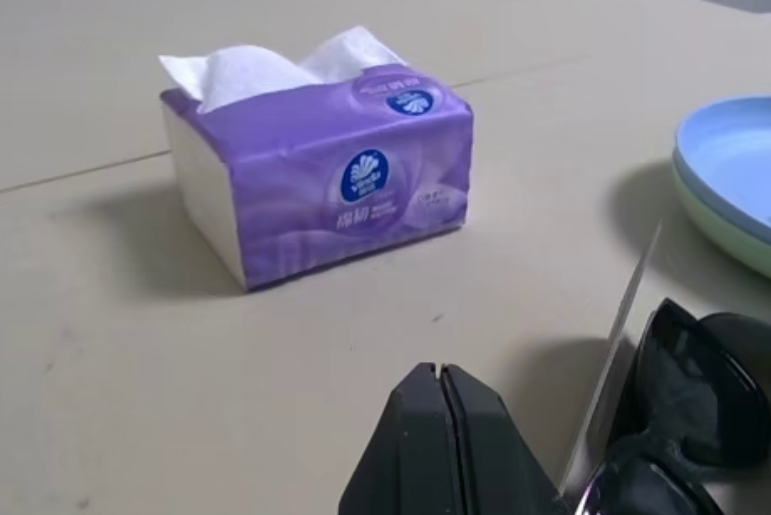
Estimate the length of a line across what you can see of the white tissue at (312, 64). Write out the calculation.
Real size ≈ 10.3 cm
Endpoints: (179, 84), (394, 52)
Size in the image = √((394 − 179)² + (84 − 52)²) = 217 px
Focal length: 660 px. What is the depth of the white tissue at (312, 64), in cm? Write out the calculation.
Distance = focal length × real size ÷ size in the image = 660 × 10.3 ÷ 217 = 31.3 cm
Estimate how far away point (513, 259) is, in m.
0.315
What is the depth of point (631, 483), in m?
0.185
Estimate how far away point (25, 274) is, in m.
0.298
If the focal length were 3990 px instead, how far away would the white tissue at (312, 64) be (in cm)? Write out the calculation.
Distance = focal length × real size ÷ size in the image = 3990 × 10.3 ÷ 217 = 189.4 cm
